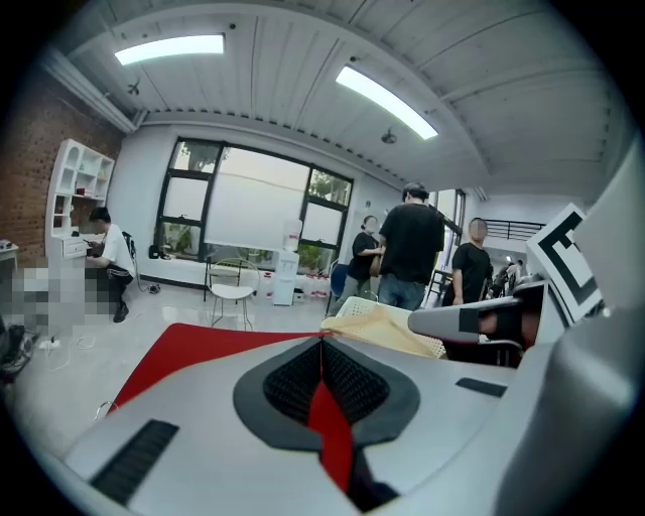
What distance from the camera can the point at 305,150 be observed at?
94.21 inches

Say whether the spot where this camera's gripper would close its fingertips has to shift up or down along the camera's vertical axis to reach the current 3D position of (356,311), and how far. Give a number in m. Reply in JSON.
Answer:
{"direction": "down", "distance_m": 0.106}

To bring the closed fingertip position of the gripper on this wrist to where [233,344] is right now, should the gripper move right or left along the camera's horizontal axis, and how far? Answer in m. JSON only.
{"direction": "left", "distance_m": 0.237}

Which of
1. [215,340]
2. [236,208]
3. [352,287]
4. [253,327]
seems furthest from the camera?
[236,208]

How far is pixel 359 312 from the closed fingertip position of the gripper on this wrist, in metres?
0.370

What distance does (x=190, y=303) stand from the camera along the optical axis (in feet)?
5.453

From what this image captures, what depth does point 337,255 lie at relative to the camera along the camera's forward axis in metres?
3.262

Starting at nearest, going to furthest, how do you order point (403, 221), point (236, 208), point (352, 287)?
point (403, 221) → point (352, 287) → point (236, 208)

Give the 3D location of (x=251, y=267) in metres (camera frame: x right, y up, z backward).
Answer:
(-1.278, -0.135, -2.640)

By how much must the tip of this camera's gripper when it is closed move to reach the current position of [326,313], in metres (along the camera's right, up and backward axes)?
(0.065, -0.803, -2.233)

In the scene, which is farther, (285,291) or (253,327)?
(285,291)

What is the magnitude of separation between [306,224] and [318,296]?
55.11 inches

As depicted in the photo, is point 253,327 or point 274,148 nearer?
point 253,327

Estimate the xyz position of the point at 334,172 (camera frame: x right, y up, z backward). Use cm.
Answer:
(26.4, 182.7, -291.9)

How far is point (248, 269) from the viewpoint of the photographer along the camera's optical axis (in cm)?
254.7

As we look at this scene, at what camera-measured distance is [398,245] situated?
1.161 metres

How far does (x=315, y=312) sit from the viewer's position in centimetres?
230.5

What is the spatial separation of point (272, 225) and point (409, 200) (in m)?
2.240

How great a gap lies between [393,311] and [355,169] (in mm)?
3144

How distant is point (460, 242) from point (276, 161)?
24.344 feet

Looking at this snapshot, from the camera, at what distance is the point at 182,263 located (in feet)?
6.614

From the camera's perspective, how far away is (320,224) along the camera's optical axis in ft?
9.894

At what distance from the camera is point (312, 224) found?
2956 mm

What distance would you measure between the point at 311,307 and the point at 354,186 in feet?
8.466

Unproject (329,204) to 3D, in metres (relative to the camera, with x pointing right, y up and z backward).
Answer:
(0.155, 1.146, -2.992)

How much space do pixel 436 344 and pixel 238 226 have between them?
9.548ft

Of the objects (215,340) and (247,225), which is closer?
(215,340)
